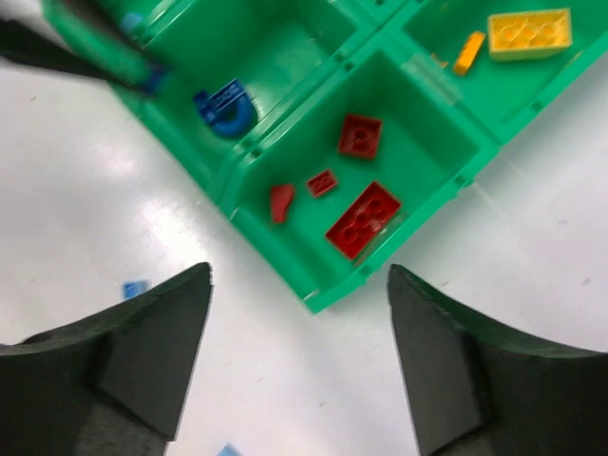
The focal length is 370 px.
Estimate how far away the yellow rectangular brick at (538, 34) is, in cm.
29.3
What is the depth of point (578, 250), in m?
0.320
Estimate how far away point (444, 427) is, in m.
0.085
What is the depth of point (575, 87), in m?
0.328
